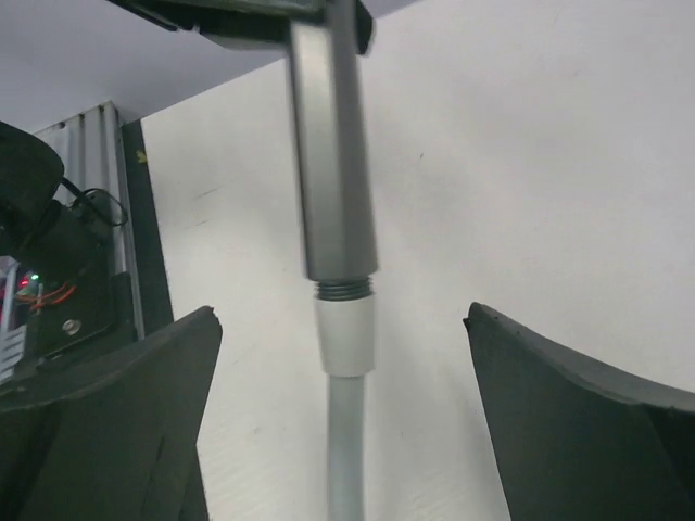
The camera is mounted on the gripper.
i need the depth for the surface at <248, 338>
~332 mm
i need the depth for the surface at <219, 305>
~356 mm
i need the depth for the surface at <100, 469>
~77 mm
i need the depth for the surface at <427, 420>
~268 mm
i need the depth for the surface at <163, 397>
~103 mm
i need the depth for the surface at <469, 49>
~495 mm
